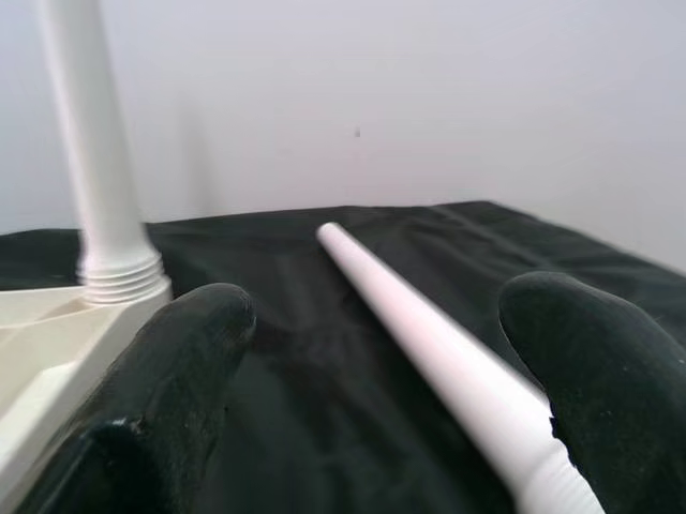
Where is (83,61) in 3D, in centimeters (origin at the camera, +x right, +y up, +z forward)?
(-15.5, 11.3, 25.9)

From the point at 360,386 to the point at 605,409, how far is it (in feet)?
0.632

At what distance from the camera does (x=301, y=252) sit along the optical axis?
0.487 metres

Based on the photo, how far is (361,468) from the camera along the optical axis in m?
0.191

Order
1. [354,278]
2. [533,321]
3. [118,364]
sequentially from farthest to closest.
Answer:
[354,278], [533,321], [118,364]

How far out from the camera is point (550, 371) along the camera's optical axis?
0.084 metres

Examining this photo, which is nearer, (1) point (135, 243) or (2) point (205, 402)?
(2) point (205, 402)

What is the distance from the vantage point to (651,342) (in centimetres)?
6.6

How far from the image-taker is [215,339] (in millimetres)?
79

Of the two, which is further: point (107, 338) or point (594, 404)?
point (107, 338)

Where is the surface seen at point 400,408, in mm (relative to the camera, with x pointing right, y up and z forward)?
(30, -84, 232)

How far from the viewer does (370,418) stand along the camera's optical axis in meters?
0.225

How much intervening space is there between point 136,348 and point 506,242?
1.619 ft

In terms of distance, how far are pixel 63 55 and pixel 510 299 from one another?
27.9 centimetres

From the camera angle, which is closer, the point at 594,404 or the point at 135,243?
the point at 594,404

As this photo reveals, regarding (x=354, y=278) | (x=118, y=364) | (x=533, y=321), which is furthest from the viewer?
(x=354, y=278)

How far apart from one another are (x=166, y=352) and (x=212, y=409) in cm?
1.5

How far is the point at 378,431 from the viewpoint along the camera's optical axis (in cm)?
21.5

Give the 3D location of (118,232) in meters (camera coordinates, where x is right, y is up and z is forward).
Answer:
(-0.156, 0.013, 0.300)

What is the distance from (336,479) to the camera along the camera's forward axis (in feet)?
0.604

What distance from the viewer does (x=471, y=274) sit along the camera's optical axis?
401mm

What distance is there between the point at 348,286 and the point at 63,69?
257 millimetres
